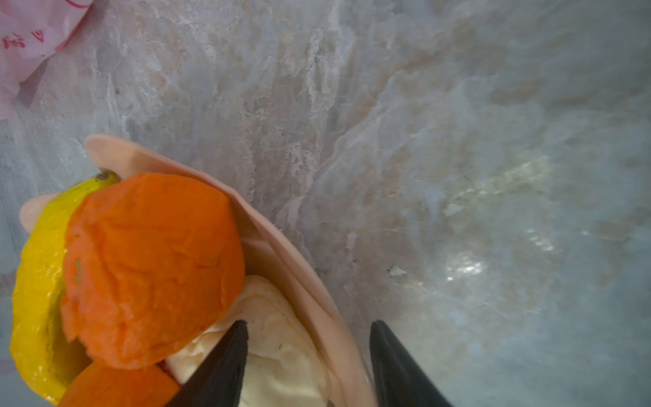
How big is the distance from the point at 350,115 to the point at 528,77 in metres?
0.073

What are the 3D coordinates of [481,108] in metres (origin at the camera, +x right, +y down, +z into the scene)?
(0.076, -0.039, 0.100)

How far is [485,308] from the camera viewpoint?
0.378 feet

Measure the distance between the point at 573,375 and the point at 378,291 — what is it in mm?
92

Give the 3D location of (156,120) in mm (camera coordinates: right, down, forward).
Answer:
(-115, -59, 174)

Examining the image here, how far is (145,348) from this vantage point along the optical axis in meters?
0.075

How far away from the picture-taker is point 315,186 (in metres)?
0.136

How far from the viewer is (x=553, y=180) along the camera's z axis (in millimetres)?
96

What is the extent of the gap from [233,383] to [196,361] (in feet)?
0.099

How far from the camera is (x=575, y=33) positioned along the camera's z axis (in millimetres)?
85

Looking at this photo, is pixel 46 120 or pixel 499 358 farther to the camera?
pixel 46 120

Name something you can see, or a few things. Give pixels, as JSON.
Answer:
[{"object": "pear", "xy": [278, 338]}, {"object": "orange", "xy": [151, 267]}]

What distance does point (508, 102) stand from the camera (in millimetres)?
96

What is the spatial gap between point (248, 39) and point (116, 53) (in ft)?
0.397

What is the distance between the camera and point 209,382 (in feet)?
0.208

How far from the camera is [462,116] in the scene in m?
0.103

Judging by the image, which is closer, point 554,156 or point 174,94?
point 554,156

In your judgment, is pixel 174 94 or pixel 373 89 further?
pixel 174 94
